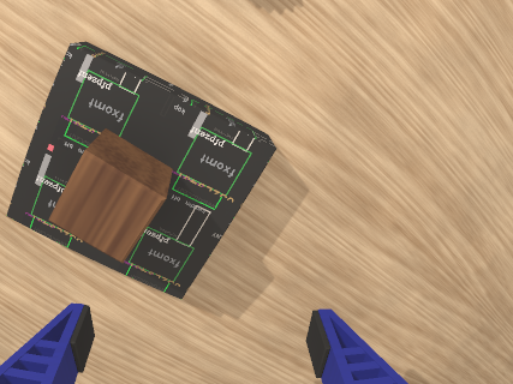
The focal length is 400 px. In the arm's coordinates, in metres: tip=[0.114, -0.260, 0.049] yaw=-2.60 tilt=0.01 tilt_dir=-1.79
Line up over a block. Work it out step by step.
Block: pixel (112, 196)
Where the gripper would land: (202, 190)
Error right in the image ≈ -0.035 m
Error up in the image ≈ 0.013 m
Image right, in the arm's axes = (cos(yaw), sin(yaw)) = (cos(-2.60), sin(-2.60)) = (-0.857, -0.516)
Image up, in the arm's axes = (-sin(yaw), cos(yaw)) = (0.516, -0.857)
Move = error right × image right + error up × image up = -0.035 × (-0.857, -0.516) + 0.013 × (0.516, -0.857) = (0.037, 0.007) m
New position = tip + move = (0.114, -0.260) + (0.037, 0.007) = (0.151, -0.253) m
Distance to move = √(0.037² + 0.007²) = 0.038 m
Lined up before moving (within 0.02 m)? 0.038 ≥ 0.02, so no
